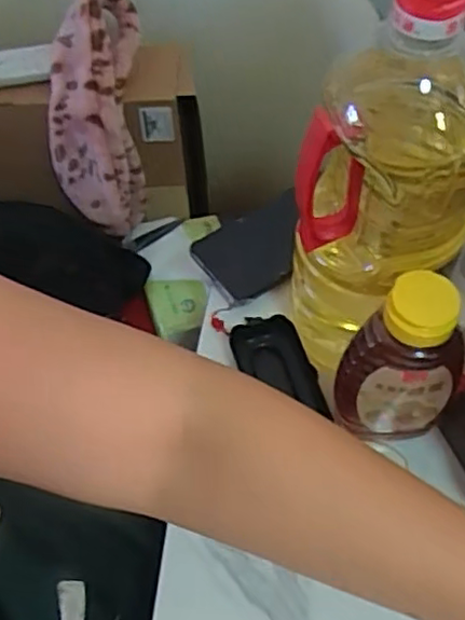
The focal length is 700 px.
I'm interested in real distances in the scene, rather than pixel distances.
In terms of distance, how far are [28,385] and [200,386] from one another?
0.084 m

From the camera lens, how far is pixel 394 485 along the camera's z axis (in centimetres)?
32.7

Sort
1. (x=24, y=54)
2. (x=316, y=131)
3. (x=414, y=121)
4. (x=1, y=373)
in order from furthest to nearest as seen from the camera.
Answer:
(x=24, y=54) → (x=414, y=121) → (x=316, y=131) → (x=1, y=373)

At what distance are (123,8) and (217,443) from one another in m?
0.493

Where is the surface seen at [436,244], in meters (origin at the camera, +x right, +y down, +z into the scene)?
(0.128, -0.042, 0.445)

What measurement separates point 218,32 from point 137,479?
24.69 inches

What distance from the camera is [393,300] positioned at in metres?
0.398

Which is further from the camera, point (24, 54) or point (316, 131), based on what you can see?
point (24, 54)

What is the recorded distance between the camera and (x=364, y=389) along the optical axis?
447 millimetres

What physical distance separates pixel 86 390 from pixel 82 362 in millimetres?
13

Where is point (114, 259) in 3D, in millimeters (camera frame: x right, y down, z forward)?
(-122, -52, 715)

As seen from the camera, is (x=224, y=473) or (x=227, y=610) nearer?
(x=224, y=473)

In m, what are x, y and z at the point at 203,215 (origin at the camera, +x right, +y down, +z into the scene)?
(-0.032, -0.104, 0.760)

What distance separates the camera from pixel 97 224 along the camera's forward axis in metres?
0.703

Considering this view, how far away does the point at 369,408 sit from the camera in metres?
0.459

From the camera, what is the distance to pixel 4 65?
0.656 m

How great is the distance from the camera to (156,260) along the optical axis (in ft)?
2.327

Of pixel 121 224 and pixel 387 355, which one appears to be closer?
pixel 387 355

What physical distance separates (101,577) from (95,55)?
44.2cm

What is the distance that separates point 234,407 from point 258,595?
0.612 ft

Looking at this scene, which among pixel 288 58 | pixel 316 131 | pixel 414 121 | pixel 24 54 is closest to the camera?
pixel 316 131

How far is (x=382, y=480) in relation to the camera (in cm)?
32.9

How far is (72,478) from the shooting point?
321 millimetres
